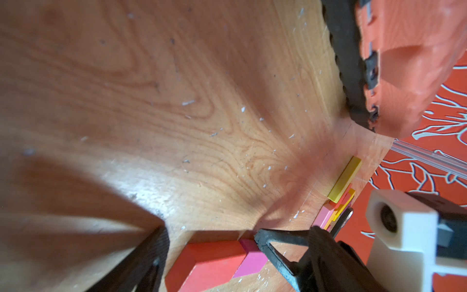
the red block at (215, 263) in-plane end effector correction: left 2 centimetres and down 4 centimetres
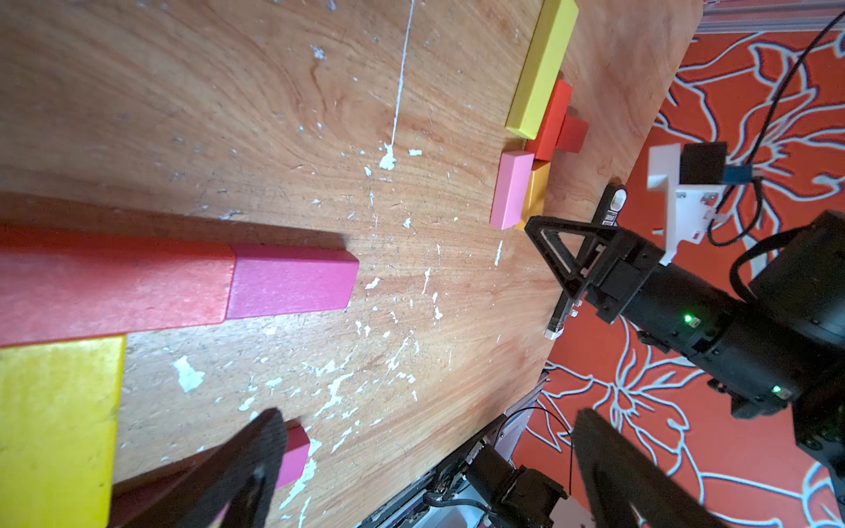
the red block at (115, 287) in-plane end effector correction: left 10 centimetres and up 4 centimetres
